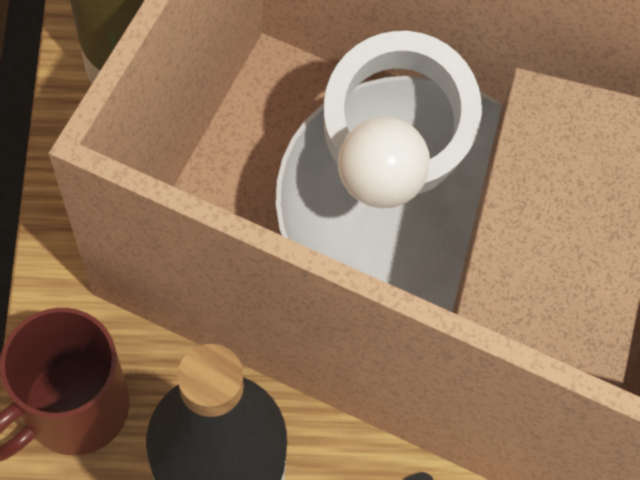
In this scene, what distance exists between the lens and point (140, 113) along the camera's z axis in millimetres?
826

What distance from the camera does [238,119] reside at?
100.0 centimetres

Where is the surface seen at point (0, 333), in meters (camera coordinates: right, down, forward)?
(-0.382, 0.112, 1.589)

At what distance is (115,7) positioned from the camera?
2.884ft

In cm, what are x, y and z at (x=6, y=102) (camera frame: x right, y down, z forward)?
(-40.5, -17.7, 171.3)

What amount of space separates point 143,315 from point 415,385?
0.23m

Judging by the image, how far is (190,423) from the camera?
645 millimetres

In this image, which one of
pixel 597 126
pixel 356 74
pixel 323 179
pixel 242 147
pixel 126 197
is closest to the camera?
pixel 126 197

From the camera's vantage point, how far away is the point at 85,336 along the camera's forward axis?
2.875ft

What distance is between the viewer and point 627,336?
77.3cm

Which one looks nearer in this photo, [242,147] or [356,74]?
[356,74]

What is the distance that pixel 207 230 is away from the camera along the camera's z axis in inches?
28.91

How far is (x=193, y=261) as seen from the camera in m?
0.79

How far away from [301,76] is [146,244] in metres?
0.27

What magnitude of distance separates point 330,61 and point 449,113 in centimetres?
12.7

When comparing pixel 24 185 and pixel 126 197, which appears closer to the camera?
pixel 126 197

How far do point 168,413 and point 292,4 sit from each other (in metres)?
0.39
